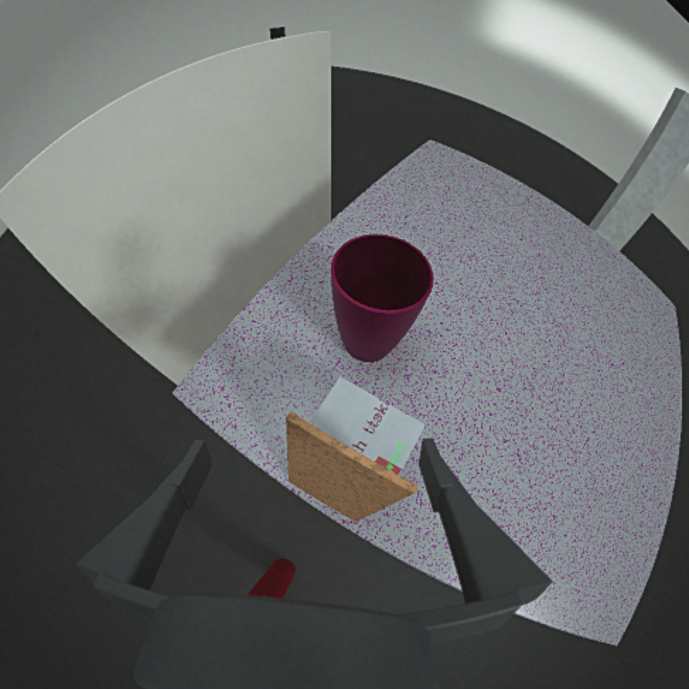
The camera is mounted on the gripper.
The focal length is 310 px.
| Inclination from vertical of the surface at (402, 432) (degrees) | 90° |
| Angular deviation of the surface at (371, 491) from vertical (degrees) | 13° |
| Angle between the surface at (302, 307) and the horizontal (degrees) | 0° |
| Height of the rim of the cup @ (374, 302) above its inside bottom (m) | 0.139 metres |
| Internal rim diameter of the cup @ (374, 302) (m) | 0.092 metres |
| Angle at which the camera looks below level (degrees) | 63° |
